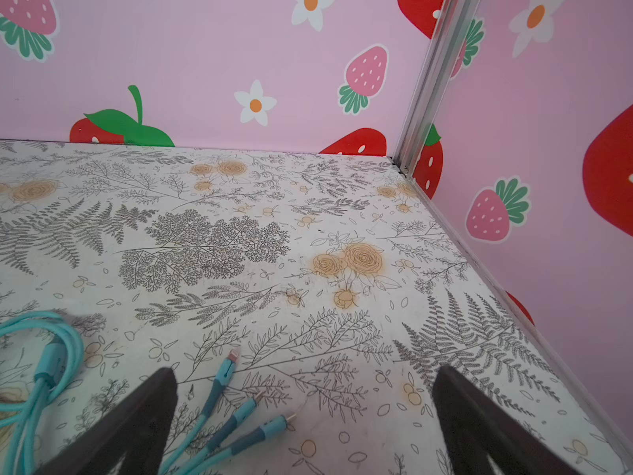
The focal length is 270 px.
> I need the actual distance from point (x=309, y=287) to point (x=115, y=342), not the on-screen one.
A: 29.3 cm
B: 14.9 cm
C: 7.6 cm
B
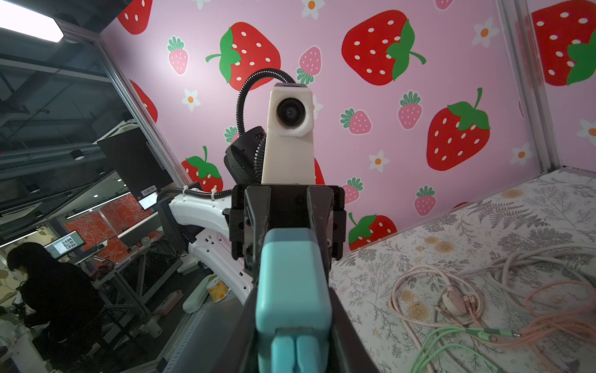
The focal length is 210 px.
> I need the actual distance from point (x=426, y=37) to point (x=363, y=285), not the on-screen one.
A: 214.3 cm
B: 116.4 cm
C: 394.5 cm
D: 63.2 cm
D
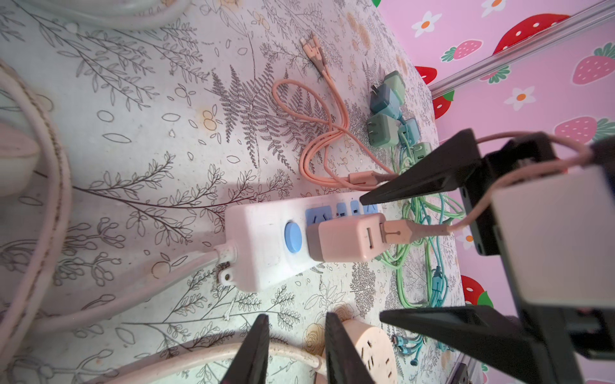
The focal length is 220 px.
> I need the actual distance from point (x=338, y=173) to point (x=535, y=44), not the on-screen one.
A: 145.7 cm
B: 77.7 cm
B
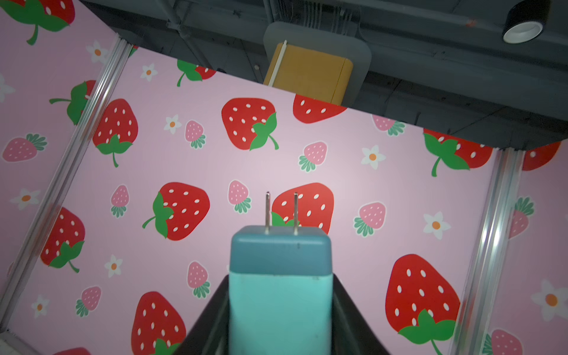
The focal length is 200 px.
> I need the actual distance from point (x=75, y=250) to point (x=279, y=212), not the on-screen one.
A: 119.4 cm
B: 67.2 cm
B
